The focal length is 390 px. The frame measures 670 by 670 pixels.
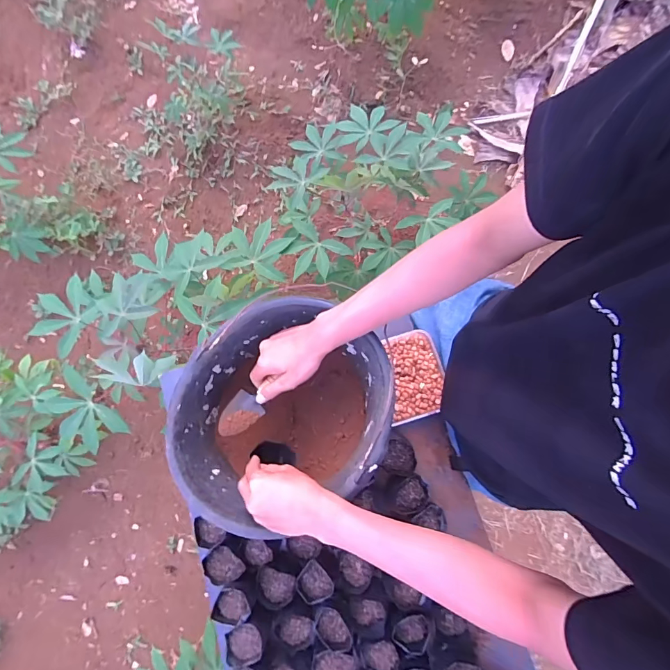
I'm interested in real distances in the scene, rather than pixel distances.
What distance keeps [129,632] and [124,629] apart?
0.077ft

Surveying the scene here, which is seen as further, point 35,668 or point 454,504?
point 35,668

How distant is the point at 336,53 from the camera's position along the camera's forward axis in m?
1.726

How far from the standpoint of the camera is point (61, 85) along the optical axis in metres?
1.663

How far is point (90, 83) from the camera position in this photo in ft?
5.509

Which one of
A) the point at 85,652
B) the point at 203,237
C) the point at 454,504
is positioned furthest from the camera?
the point at 85,652

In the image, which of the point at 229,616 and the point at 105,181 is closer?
the point at 229,616

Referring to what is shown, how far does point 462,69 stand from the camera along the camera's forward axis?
176.7 centimetres

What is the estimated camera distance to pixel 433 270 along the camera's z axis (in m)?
0.456

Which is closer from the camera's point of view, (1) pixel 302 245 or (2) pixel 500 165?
(1) pixel 302 245

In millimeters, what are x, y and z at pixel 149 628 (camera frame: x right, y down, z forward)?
(-664, 1049, 1406)

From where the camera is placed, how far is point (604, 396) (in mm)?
278

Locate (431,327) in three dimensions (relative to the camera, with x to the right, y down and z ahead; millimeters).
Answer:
(191, -16, 776)

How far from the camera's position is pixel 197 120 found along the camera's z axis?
1570 mm

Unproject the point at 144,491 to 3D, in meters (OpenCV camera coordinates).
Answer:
(-0.705, 0.579, 1.454)

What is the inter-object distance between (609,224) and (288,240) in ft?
2.867

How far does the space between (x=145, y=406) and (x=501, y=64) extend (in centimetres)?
207.5

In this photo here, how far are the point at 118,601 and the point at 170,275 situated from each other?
3.939 feet

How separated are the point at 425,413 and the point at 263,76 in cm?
174.0

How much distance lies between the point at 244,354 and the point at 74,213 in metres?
1.295

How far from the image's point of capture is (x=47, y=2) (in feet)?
5.242

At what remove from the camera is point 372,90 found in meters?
1.706

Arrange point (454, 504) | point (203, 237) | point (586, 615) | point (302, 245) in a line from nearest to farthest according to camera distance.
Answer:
1. point (586, 615)
2. point (454, 504)
3. point (302, 245)
4. point (203, 237)
